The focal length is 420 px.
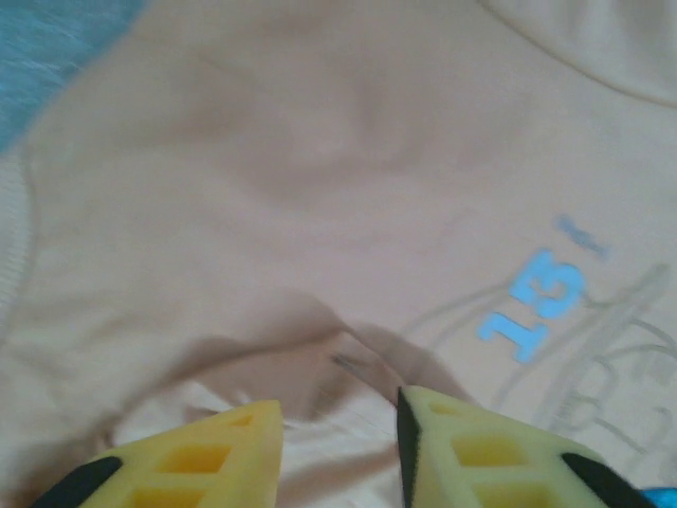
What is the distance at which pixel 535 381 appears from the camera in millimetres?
180

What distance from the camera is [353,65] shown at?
0.14 m

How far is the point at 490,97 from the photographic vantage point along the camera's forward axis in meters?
0.14

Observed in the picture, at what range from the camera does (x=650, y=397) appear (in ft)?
0.63

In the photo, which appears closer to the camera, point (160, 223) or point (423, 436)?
point (423, 436)

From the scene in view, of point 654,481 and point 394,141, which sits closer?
point 394,141

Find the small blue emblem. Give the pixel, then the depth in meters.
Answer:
(534, 302), 0.169 meters

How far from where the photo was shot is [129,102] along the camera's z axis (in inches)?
5.07

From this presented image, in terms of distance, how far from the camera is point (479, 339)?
0.17 m

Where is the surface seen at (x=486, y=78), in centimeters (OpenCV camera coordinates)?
(5.3, -6.1, 14.3)

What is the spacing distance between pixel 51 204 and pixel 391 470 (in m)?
0.17

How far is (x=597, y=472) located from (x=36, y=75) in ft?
0.54

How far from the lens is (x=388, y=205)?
15.0 centimetres

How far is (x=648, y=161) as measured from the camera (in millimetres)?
161

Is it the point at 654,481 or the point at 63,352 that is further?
the point at 654,481

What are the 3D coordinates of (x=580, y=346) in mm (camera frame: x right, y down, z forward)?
(107, 40, 179)

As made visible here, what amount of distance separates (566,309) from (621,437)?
0.259ft

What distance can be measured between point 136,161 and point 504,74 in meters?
0.13
